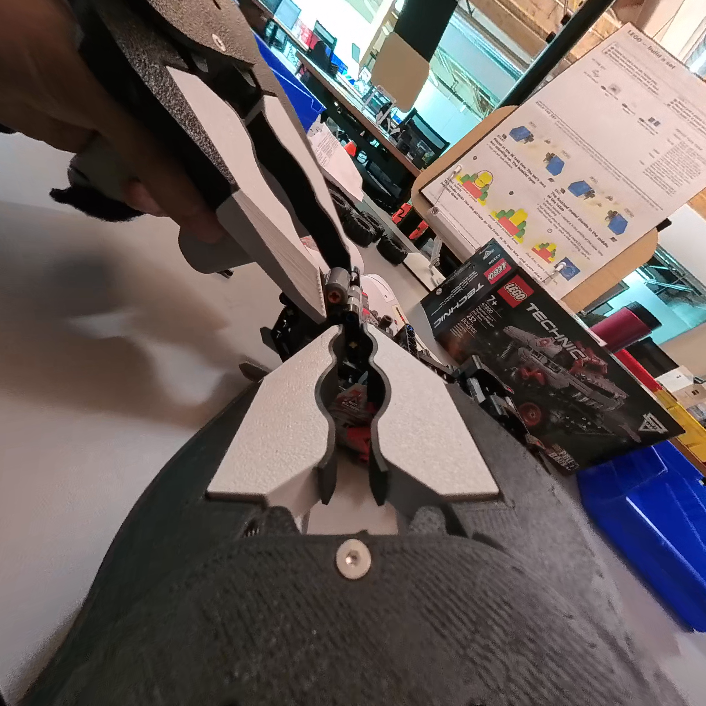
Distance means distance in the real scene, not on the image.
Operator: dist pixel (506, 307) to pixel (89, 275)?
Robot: 0.404 m.
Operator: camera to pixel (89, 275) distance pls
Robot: 0.169 m.
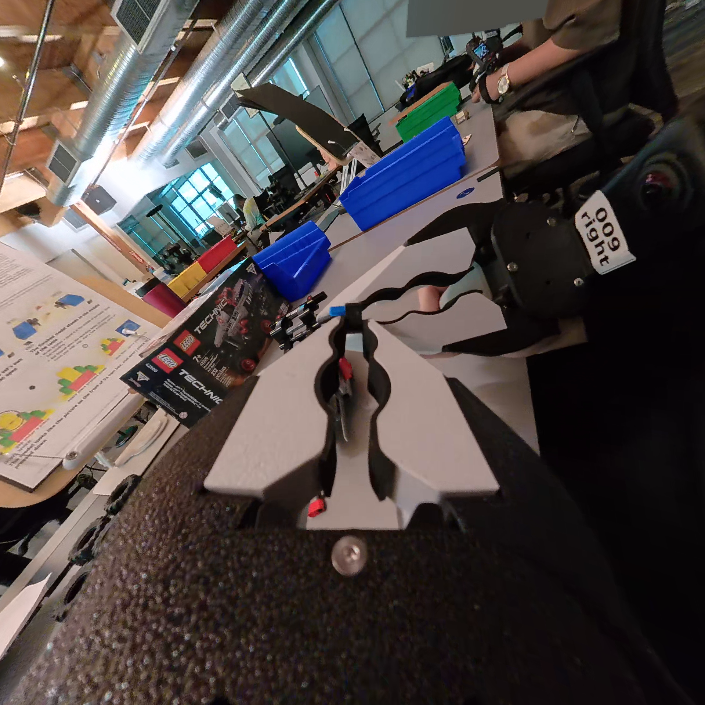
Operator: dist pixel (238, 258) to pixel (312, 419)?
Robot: 2.650 m.
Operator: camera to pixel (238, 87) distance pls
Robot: 3.056 m.
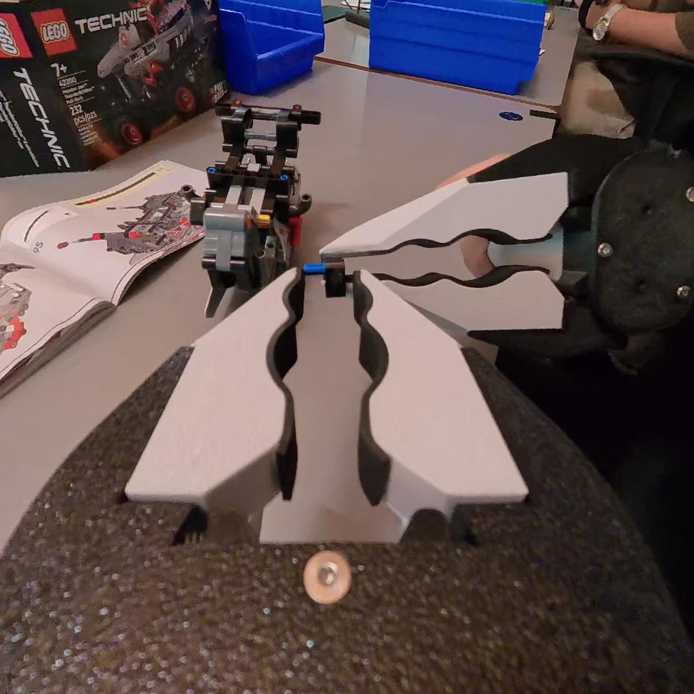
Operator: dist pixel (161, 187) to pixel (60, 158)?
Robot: 0.104 m.
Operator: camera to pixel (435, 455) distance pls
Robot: 0.073 m.
